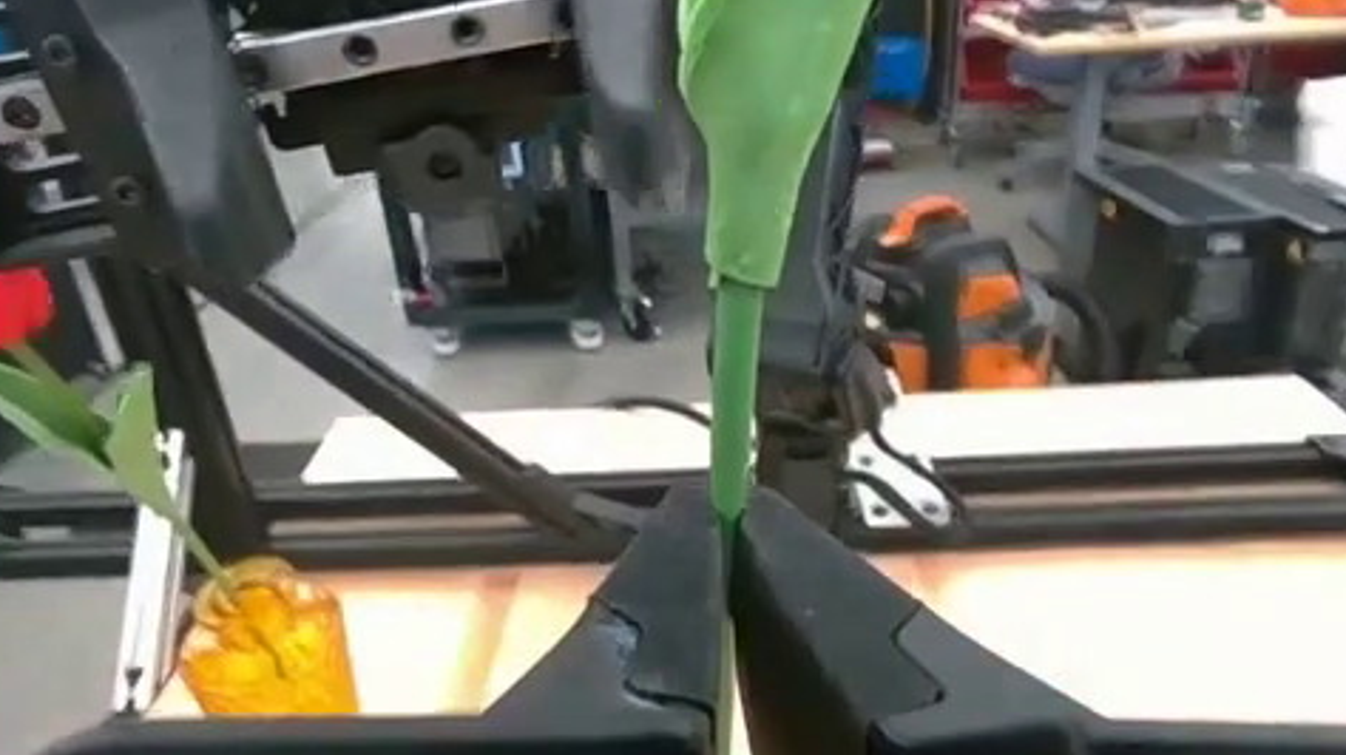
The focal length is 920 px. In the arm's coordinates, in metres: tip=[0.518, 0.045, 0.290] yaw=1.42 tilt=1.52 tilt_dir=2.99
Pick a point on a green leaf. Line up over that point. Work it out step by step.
Green leaf: at (49, 415)
Going straight down, the gripper lands at: (733, 521)
Offset right in the image ≈ -0.198 m
Offset up in the image ≈ 0.157 m
Image right, in the arm's axes = (cos(yaw), sin(yaw)) = (cos(1.42), sin(1.42)) = (0.150, 0.989)
Image up, in the arm's axes = (-sin(yaw), cos(yaw)) = (-0.989, 0.150)
Move = offset right * image right + offset up * image up = -0.198 * (0.150, 0.989) + 0.157 * (-0.989, 0.150) = (-0.185, -0.172) m
Goal = tip + move = (0.518, 0.045) + (-0.185, -0.172) = (0.333, -0.127) m
Length of the move = sqrt((-0.185)^2 + (-0.172)^2) = 0.253 m
Lined up before the move (within 0.02 m)? 0.253 >= 0.02, so no
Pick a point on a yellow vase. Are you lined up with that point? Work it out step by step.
Yellow vase: at (262, 657)
Going straight down, the gripper lands at: (733, 521)
Offset right in the image ≈ -0.205 m
Offset up in the image ≈ 0.231 m, ignoring height (the point only appears below the landing spot because of the viewpoint)
Image right, in the arm's axes = (cos(yaw), sin(yaw)) = (cos(1.42), sin(1.42)) = (0.150, 0.989)
Image up, in the arm's axes = (-sin(yaw), cos(yaw)) = (-0.989, 0.150)
Move = offset right * image right + offset up * image up = -0.205 * (0.150, 0.989) + 0.231 * (-0.989, 0.150) = (-0.259, -0.168) m
Goal = tip + move = (0.518, 0.045) + (-0.259, -0.168) = (0.259, -0.123) m
Length of the move = sqrt((-0.259)^2 + (-0.168)^2) = 0.309 m
Lined up (within 0.02 m)? 0.309 >= 0.02, so no
